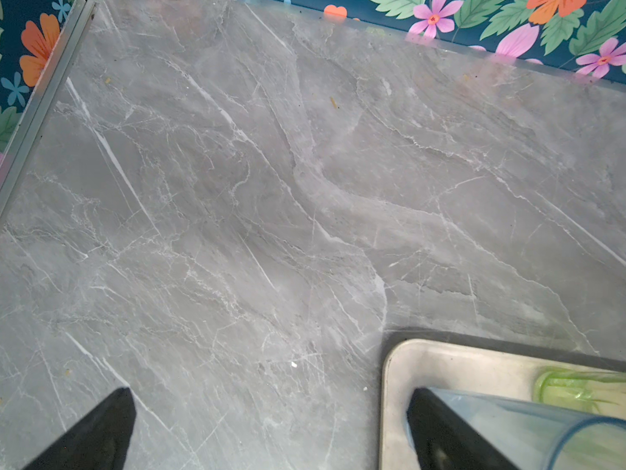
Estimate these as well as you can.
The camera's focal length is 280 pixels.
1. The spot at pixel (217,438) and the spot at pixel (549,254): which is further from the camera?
the spot at pixel (549,254)
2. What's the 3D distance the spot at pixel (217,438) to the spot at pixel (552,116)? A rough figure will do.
approximately 53 centimeters
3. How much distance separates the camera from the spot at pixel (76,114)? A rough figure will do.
approximately 28 centimeters
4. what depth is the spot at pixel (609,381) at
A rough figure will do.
approximately 26 centimeters
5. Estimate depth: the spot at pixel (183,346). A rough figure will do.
approximately 25 centimeters
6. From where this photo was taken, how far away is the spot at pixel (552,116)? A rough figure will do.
approximately 42 centimeters
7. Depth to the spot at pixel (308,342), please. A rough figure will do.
approximately 27 centimeters
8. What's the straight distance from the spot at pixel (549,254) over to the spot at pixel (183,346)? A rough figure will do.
approximately 40 centimeters
